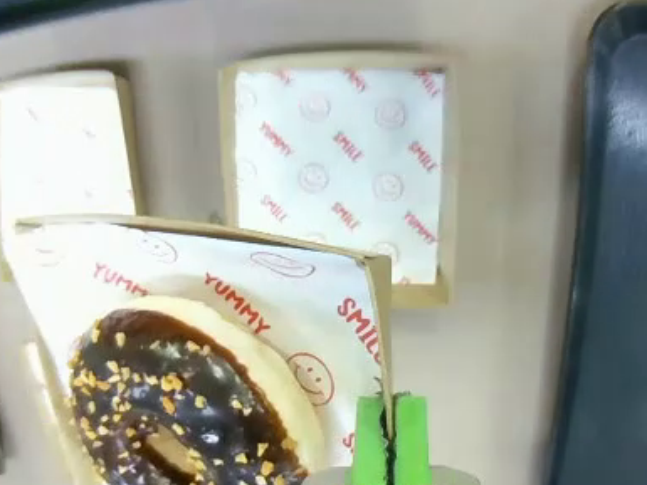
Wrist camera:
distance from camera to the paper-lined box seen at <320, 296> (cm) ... 14.5
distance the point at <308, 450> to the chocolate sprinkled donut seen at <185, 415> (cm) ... 3.5
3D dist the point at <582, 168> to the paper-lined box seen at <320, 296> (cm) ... 23.2
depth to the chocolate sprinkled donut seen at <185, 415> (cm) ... 16.1
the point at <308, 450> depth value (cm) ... 15.8
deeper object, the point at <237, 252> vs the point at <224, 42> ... point at <224, 42>
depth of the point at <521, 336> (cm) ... 37.8
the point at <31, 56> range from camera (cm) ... 38.4
